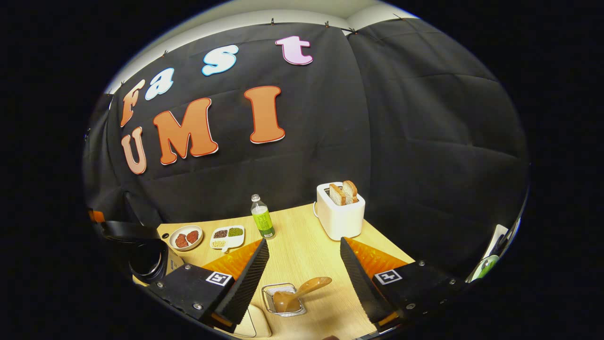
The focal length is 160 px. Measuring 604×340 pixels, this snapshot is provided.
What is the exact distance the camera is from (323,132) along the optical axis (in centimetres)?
77.2

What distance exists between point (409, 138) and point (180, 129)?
3.656 ft

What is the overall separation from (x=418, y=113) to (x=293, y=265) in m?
0.85

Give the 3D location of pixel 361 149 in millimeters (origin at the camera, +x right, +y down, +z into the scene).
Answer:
(344, -161, 837)

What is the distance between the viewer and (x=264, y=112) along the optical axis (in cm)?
65.5

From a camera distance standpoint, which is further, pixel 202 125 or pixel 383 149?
pixel 383 149

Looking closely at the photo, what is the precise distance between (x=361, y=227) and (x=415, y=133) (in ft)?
1.74

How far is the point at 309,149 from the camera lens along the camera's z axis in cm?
78.8

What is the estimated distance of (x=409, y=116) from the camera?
1.748ft

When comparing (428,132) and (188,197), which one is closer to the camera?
(428,132)

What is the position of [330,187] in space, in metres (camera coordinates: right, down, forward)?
(0.096, 0.055, 0.519)

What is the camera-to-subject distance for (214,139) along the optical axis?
609 mm

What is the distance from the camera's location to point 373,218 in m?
0.84

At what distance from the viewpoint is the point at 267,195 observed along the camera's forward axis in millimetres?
793

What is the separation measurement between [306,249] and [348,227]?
0.17 m

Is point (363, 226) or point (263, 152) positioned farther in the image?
point (263, 152)

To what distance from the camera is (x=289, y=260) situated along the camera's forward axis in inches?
15.94

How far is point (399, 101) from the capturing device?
1.815 feet

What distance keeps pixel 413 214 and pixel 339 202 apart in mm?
482

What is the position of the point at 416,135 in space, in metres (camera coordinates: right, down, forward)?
(0.520, -0.196, 0.525)

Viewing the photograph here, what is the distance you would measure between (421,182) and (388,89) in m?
0.56

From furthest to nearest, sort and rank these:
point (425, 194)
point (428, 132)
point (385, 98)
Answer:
point (385, 98) → point (425, 194) → point (428, 132)

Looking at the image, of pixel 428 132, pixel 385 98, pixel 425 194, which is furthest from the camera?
pixel 385 98
